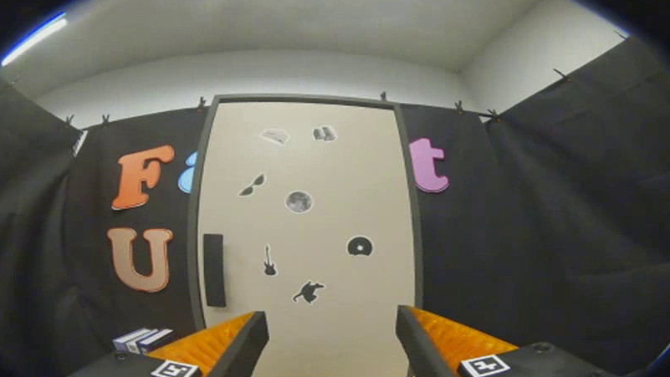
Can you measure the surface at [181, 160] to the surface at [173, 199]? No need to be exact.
Around 0.19 metres
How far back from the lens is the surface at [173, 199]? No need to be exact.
Around 0.94 metres
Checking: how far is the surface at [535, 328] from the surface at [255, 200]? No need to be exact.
Around 1.18 metres
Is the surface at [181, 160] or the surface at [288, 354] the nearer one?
The surface at [288, 354]
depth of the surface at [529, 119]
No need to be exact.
Around 1.05 metres
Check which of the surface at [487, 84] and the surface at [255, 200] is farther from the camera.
The surface at [487, 84]
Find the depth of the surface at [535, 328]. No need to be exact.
Around 0.75 metres
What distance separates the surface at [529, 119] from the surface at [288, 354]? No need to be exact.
Around 1.42 metres
